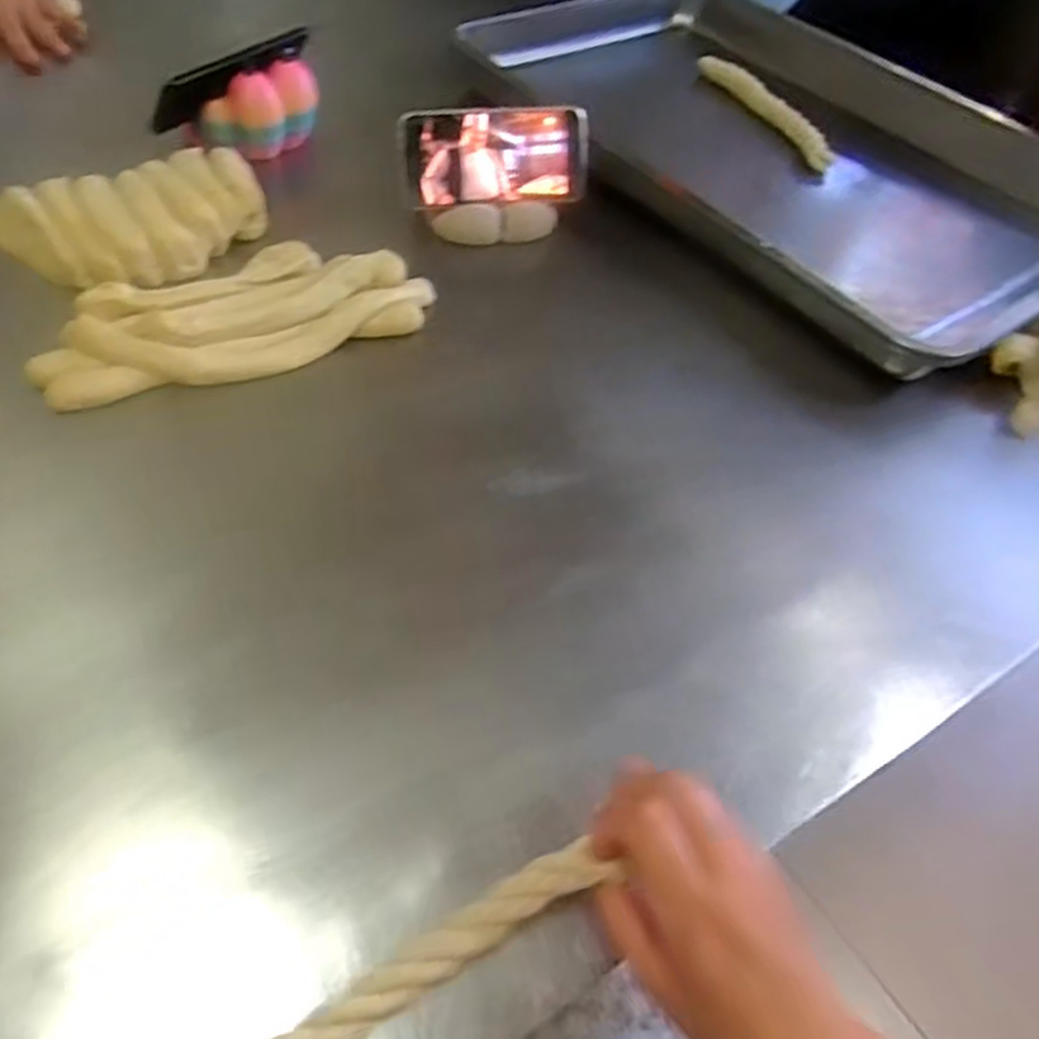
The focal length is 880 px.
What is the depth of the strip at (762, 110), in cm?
88.5
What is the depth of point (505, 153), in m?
0.70
